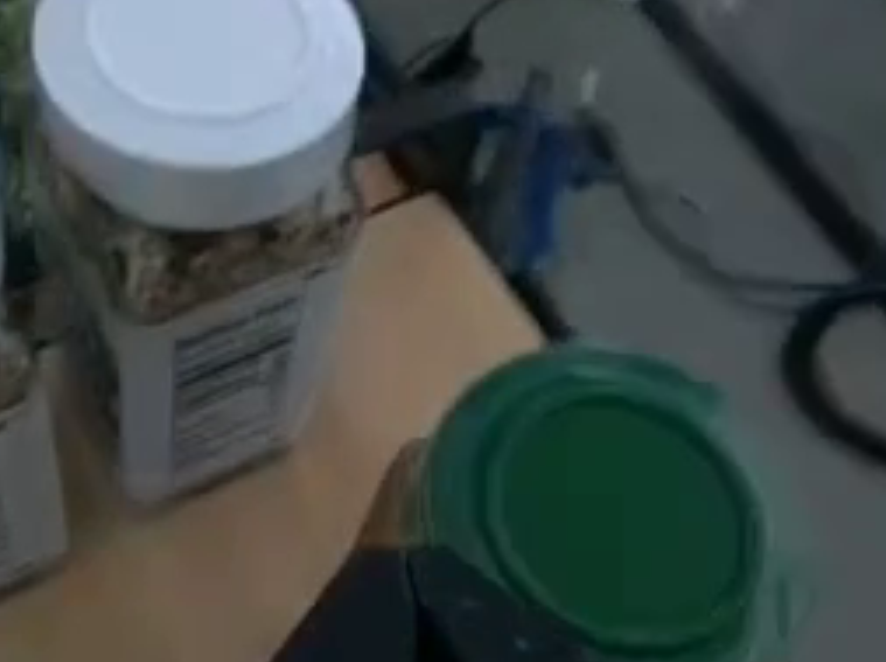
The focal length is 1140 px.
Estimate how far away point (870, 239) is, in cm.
151.6
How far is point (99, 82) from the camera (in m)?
0.147
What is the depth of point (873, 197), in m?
1.556
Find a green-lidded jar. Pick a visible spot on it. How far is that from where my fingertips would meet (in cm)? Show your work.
Where the fingertips would meet: pixel (406, 594), depth ≈ 10.9 cm
Green-lidded jar: pixel (611, 527), depth ≈ 12.4 cm
Ahead = object depth − fingertip depth = 12.4 − 10.9 = 1.5 cm
Right of the fingertips ≈ 2.4 cm
Down from the fingertips ≈ -0.5 cm
Distance = √(ahead² + right² + down²) = √(1.5² + 2.4² + (-0.5)²) = 2.9 cm
